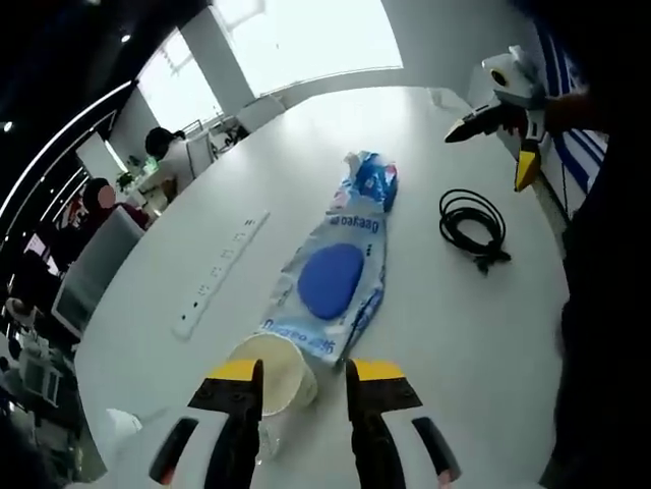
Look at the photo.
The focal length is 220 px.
> distance the spot at (398, 432) and the spot at (374, 392)
(A) 0.5 inches (B) 1.0 inches (C) 2.0 inches (D) 3.9 inches
(B)
> From the camera's point of view, is the spot at (363, 237) more than 8 inches away?
(A) Yes (B) No
(A)
> Work out how far the spot at (274, 186) is from the camera's viewpoint.
(A) 37.4 inches (B) 20.7 inches (C) 11.4 inches (D) 67.6 inches
(B)
> What's the distance from my viewpoint to the spot at (387, 274)?
(A) 15.8 inches (B) 10.7 inches
(B)
> Can you see whether the spot at (398, 432) or the spot at (446, 399) is farther from the camera?
(A) the spot at (398, 432) (B) the spot at (446, 399)
(B)
